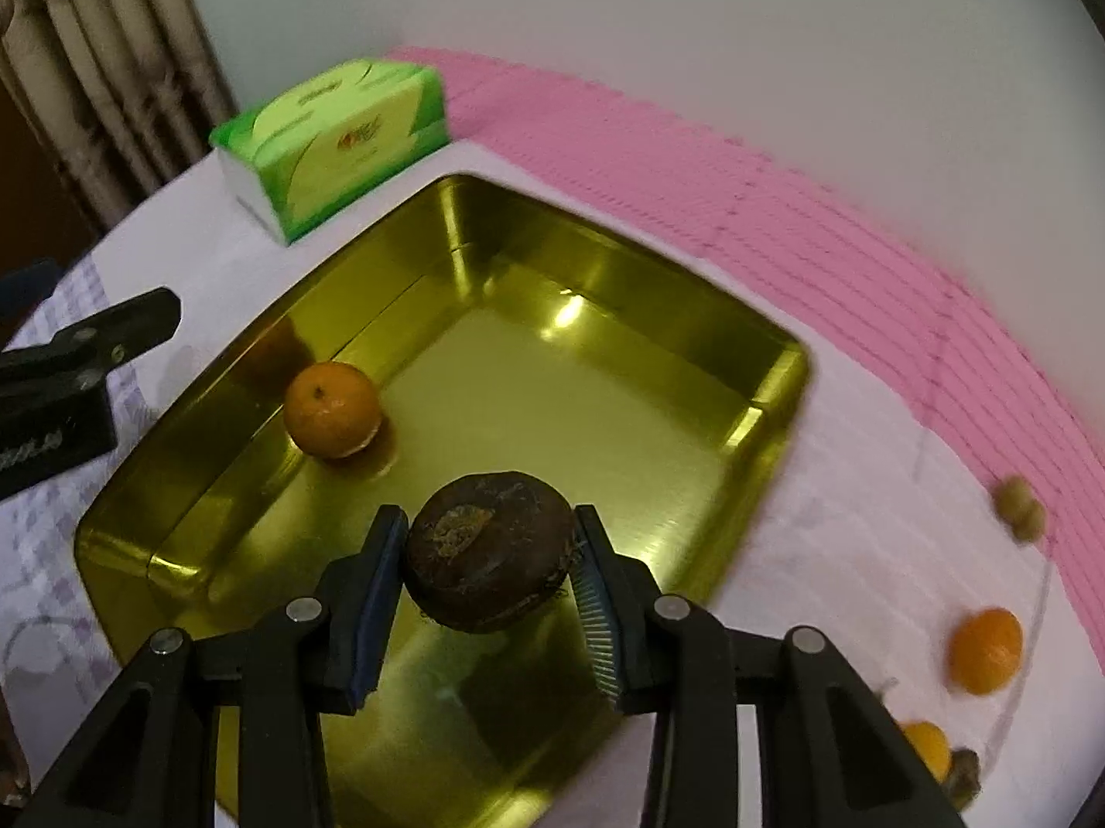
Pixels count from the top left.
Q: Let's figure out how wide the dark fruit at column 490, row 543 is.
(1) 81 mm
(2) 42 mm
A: 2
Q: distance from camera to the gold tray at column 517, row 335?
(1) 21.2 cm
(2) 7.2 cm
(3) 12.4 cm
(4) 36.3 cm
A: 1
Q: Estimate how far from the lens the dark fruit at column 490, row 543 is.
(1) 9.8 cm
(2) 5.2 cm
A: 1
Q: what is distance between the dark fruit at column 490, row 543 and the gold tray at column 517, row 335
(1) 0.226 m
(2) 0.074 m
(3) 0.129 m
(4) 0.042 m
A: 3
